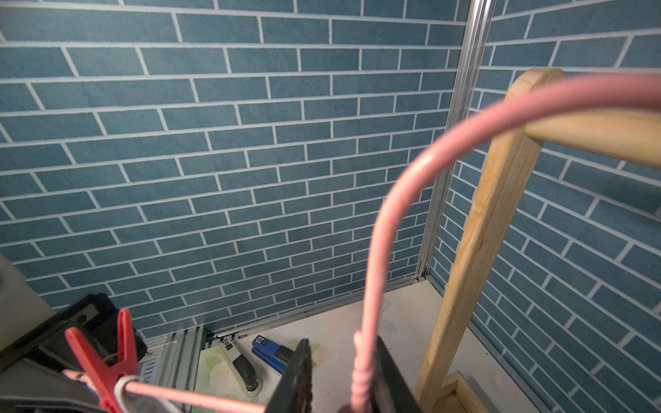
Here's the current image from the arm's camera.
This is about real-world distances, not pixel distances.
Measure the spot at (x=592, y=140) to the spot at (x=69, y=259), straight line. 78 centimeters
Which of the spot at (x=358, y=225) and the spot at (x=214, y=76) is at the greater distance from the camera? the spot at (x=358, y=225)
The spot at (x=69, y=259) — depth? 46 centimeters
